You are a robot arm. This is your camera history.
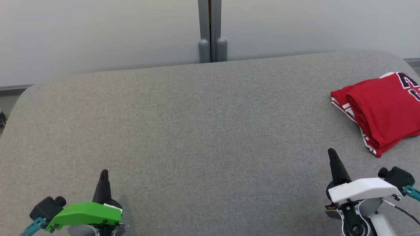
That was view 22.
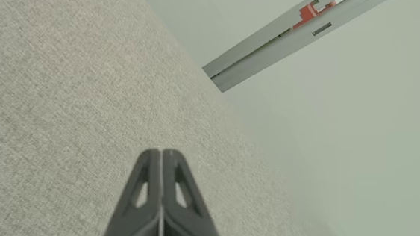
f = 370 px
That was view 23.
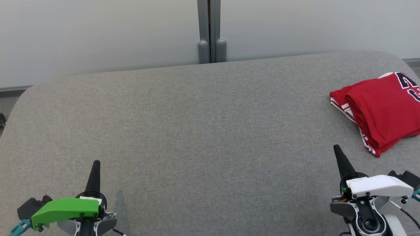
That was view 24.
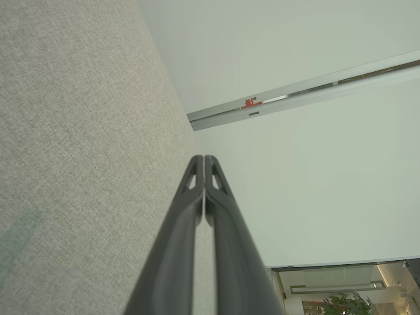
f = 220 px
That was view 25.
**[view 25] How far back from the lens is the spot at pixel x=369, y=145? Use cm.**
It's about 76.0 centimeters away.

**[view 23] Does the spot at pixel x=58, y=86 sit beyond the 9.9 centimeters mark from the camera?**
yes

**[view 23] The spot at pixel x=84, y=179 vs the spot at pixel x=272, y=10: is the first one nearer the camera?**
yes

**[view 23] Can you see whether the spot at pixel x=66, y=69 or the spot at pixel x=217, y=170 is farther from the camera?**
The spot at pixel x=217, y=170 is farther.

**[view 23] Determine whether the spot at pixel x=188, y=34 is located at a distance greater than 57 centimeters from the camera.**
yes

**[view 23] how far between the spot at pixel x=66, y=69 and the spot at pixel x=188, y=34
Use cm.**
Around 53.7 centimeters.

